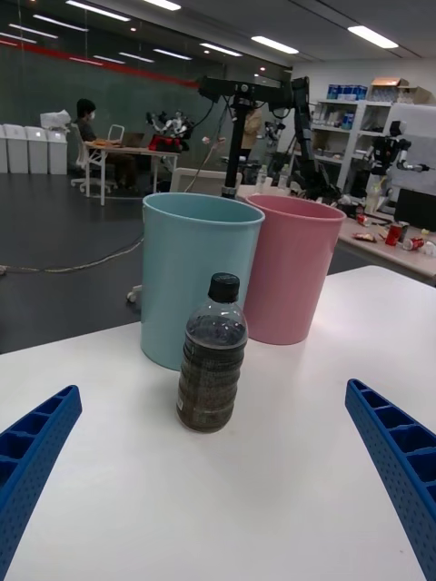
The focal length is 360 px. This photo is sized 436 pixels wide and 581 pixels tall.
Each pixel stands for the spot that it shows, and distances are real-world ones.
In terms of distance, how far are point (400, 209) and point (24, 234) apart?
323.0cm

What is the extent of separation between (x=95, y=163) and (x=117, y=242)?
5.603 ft

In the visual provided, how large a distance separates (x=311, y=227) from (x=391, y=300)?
0.463 meters

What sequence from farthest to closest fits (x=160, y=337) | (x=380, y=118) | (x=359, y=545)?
(x=380, y=118)
(x=160, y=337)
(x=359, y=545)

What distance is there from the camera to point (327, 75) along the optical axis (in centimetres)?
699.2

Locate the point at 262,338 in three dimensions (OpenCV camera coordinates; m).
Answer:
(0.079, 0.078, 0.608)

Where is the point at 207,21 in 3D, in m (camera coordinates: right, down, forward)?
(-0.151, -4.619, 6.020)

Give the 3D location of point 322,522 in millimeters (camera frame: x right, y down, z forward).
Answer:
(98, 211, 324)

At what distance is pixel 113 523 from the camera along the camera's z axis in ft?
0.993

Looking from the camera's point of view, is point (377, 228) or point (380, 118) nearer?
point (377, 228)

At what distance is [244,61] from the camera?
7.132 meters

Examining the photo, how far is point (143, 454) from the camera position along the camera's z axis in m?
0.373

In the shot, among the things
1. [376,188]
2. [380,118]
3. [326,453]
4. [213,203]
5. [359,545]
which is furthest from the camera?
[380,118]

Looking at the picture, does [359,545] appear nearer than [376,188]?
Yes

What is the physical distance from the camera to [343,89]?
6805 mm

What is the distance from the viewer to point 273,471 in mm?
371

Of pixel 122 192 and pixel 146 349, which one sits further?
pixel 122 192

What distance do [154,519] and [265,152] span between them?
25.528 feet

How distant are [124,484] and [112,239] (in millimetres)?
3455

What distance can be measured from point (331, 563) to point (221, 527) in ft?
0.309

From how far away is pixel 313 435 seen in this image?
425 millimetres

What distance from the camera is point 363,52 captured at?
6.179 metres

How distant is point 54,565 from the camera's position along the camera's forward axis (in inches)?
10.58
